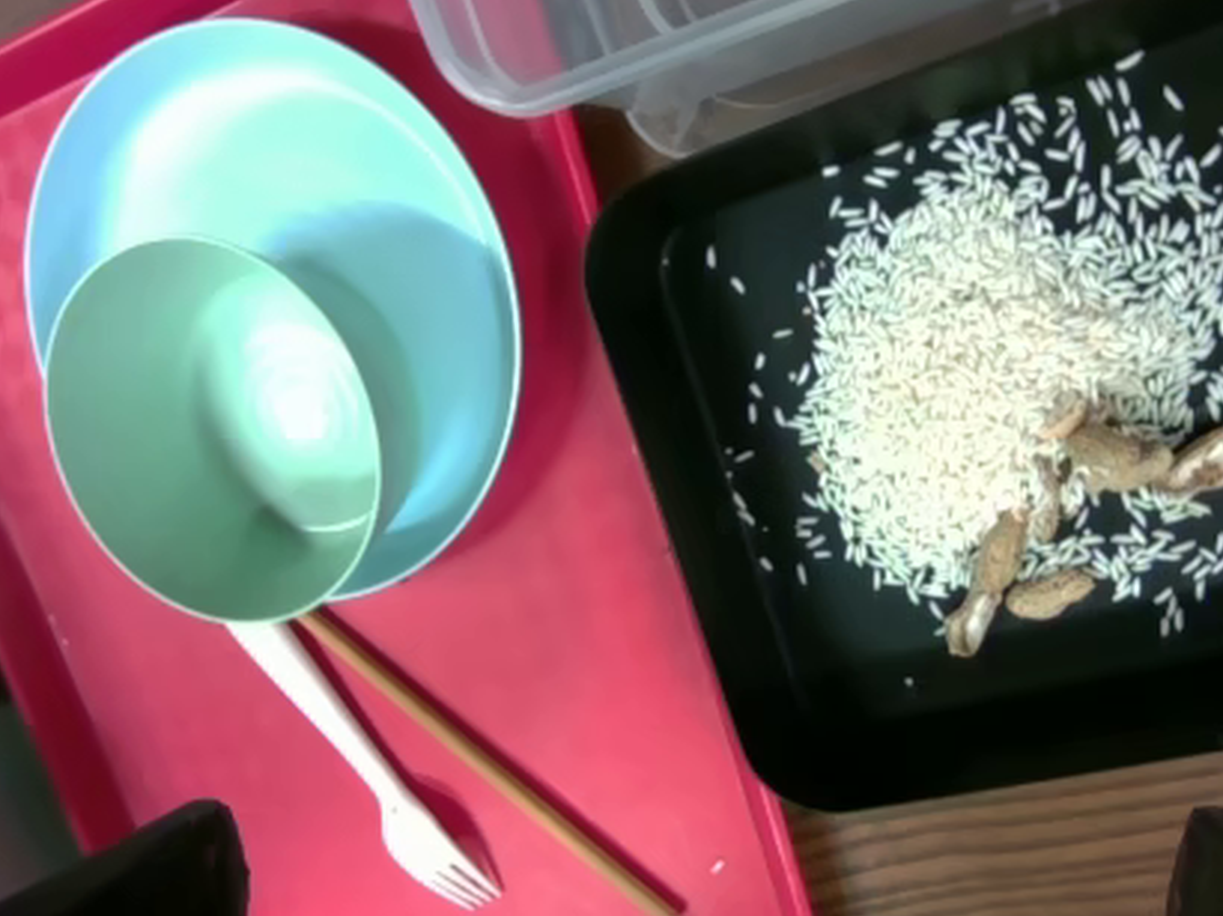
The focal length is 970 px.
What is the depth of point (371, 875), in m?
0.383
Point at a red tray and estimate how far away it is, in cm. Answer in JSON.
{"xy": [541, 628], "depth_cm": 33.6}
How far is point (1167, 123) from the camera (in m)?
0.251
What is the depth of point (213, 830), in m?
0.089
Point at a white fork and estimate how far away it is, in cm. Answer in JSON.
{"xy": [422, 845], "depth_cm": 36.9}
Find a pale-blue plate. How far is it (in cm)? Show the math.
Position in the image: (243, 138)
Endpoints: (70, 108), (505, 443)
Apparent span = √((505 - 70)² + (443 - 108)²) = 549 px
Actual span ≈ 17.9 cm
Depth = focal length × actual span / apparent span = 970 × 17.9 / 549 = 31.6 cm
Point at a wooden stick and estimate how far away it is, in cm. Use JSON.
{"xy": [454, 741], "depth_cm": 35.3}
